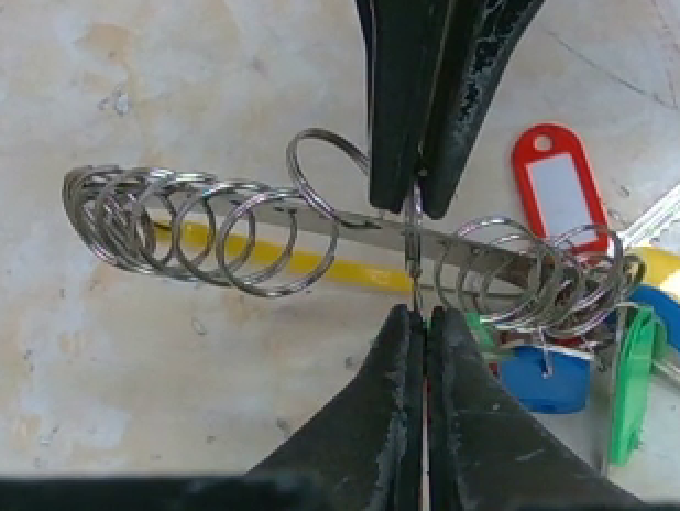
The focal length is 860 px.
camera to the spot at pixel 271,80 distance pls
Somewhere near 0.291m.

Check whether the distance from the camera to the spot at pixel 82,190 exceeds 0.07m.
Yes

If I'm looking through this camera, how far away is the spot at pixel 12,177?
About 0.307m.

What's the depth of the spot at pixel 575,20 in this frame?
Roughly 0.269m.

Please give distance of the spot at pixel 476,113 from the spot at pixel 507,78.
It's about 0.146m.

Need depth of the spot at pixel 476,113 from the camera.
It's 0.132m away.

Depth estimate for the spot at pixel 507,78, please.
0.270m or so.

